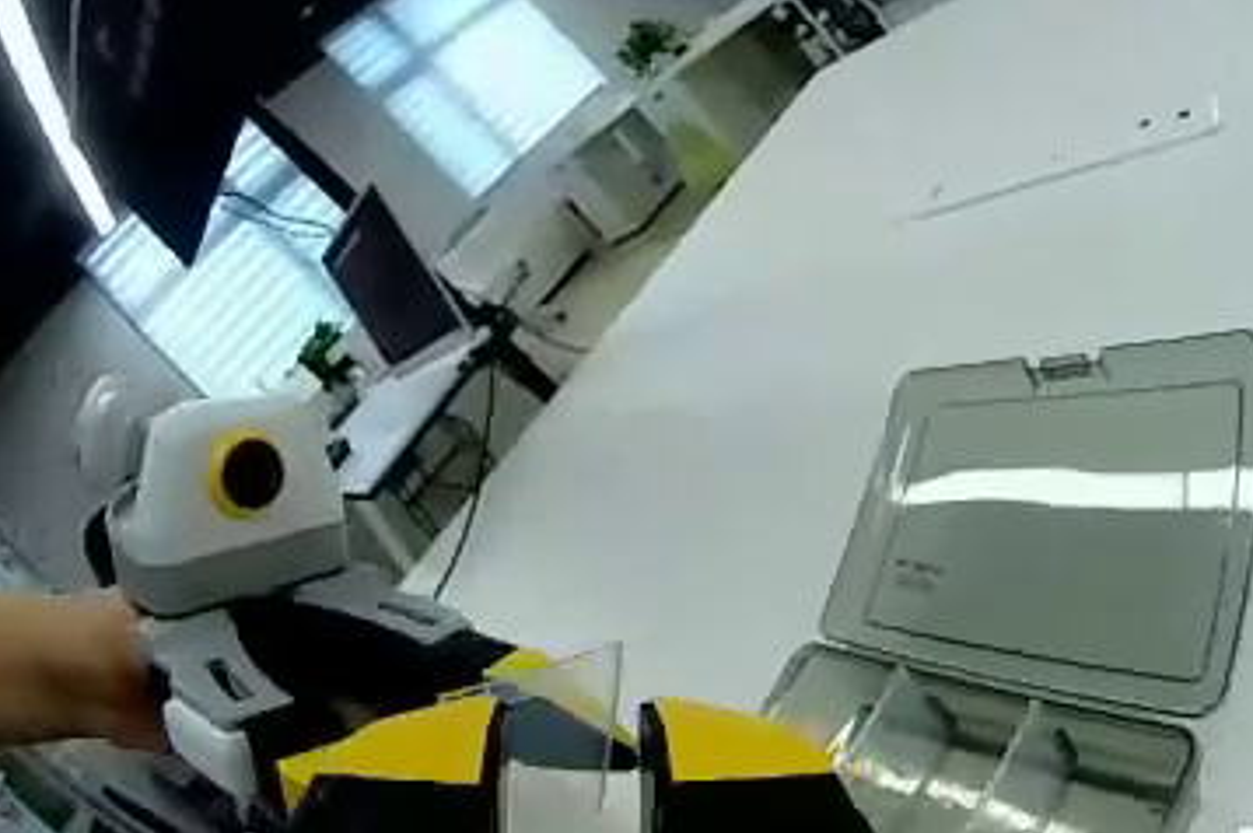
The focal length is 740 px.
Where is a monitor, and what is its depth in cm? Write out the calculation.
Location: (386, 281)
Endpoints: (343, 218), (429, 346)
Size in the image = √((429 − 343)² + (346 − 218)²) = 154 px
Real size ≈ 22.1 cm
Distance = focal length × real size ÷ size in the image = 740 × 22.1 ÷ 154 = 106.2 cm
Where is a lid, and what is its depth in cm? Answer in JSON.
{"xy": [1055, 537], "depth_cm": 20.3}
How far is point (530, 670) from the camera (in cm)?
18.2
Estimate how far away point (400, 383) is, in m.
1.159
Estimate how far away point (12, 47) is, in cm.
173.7
